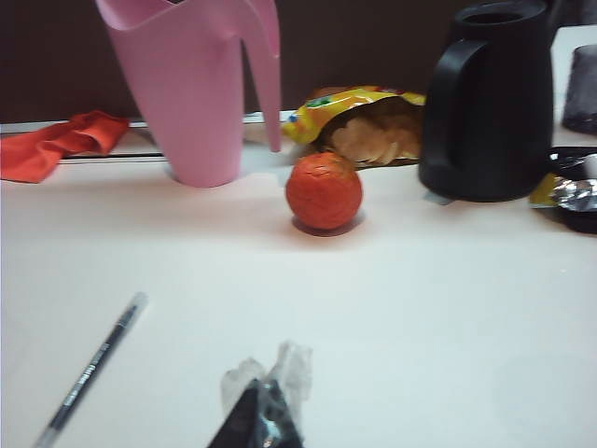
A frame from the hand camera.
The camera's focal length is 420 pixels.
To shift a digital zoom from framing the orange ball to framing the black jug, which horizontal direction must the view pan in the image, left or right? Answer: right
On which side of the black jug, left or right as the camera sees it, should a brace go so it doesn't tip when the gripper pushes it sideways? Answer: right
